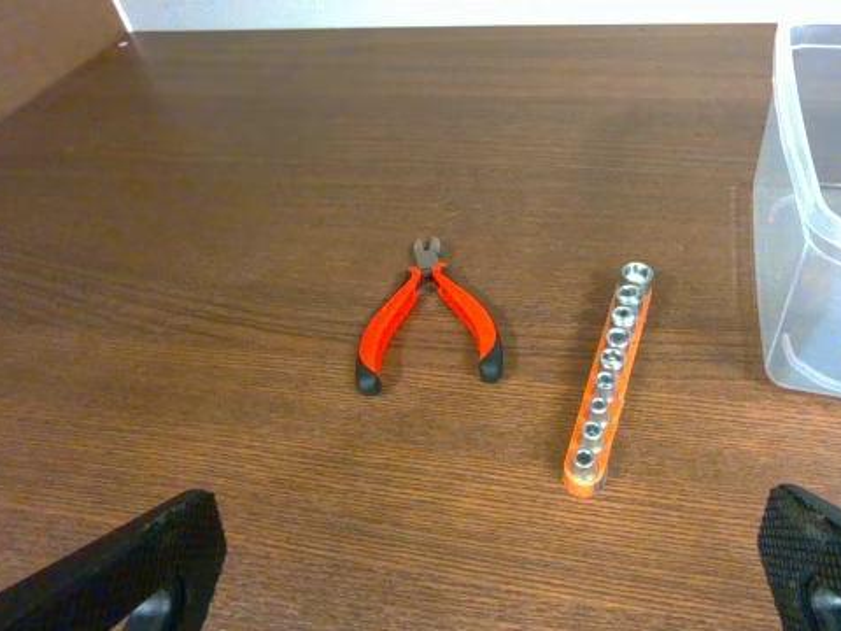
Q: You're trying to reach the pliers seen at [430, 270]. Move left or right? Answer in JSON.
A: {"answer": "left"}
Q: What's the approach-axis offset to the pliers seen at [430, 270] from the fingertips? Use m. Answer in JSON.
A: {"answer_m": 0.228}
